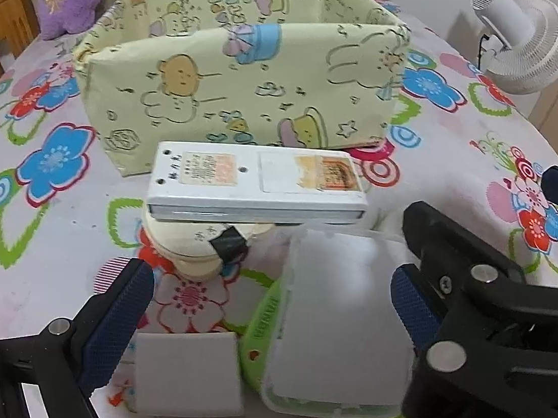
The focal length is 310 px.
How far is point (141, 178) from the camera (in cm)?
20.8
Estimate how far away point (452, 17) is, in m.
0.651
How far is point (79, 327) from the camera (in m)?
0.067
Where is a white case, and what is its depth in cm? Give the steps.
Pixel: (200, 181)
Edges: (150, 180), (359, 186)
Span in the image = √((359 - 150)² + (186 - 180)²) = 209 px
Real span ≈ 11.7 cm
Depth = focal length · real span / span in the image = 310 · 11.7 / 209 = 17.4 cm
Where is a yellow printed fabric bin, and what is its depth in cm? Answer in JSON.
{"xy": [290, 58], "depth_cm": 15.7}
